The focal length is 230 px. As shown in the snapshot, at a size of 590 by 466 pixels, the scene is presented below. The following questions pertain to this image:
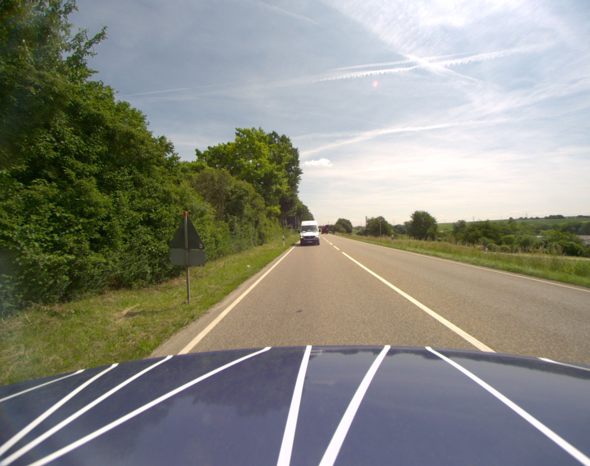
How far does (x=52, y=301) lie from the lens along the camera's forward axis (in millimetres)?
5252

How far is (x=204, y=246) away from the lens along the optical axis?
11403 mm

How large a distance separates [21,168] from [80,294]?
9.41 ft

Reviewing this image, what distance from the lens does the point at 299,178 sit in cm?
4824

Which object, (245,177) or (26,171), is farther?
(245,177)

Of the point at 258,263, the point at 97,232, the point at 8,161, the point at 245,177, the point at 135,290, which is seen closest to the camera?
the point at 8,161

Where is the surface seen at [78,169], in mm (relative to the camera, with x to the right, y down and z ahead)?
(-5114, -1515, 5846)

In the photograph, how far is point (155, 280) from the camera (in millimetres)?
8350

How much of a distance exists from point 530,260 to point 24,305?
15617 millimetres

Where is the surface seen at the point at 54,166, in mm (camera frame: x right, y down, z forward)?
(-5113, -1416, 5282)

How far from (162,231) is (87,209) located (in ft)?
9.43

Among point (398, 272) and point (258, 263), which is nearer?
point (398, 272)

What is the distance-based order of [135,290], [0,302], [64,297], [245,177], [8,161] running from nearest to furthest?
[0,302]
[8,161]
[64,297]
[135,290]
[245,177]

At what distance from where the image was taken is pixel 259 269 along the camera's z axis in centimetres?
999

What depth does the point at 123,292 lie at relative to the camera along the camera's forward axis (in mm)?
7258

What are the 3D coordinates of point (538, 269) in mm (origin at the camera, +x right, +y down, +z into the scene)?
(9802, 1447, 8706)

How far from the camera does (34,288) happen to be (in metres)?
4.71

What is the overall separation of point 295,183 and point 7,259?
4285 cm

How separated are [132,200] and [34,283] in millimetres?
3416

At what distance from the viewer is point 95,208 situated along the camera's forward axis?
576 cm

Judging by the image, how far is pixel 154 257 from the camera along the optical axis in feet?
26.9

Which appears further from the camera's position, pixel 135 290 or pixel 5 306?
pixel 135 290

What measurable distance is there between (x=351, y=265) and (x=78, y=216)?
8923 millimetres
